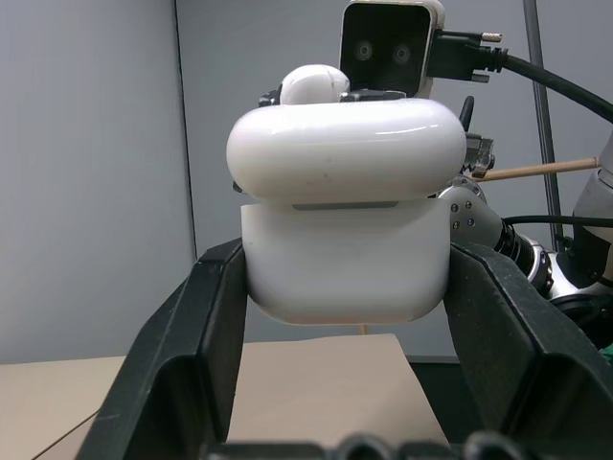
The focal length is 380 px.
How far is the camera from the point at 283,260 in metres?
0.089

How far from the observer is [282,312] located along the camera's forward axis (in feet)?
0.292

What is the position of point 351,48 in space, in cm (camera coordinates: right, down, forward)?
(2.0, -8.6, 17.5)

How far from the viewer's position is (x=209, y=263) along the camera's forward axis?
0.271ft

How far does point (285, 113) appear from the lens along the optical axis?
7.7 cm

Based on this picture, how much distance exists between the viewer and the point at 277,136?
7.5cm

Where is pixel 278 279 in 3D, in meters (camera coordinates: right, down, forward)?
(-0.007, 0.011, 0.089)

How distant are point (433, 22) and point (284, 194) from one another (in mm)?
141

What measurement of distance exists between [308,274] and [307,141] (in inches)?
1.22

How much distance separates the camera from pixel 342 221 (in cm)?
8.7

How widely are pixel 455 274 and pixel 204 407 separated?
0.061 metres

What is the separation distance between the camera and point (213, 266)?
8.1 centimetres

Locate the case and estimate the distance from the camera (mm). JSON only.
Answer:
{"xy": [345, 241], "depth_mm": 87}

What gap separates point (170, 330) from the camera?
0.210 ft

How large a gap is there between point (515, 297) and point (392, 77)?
133 mm
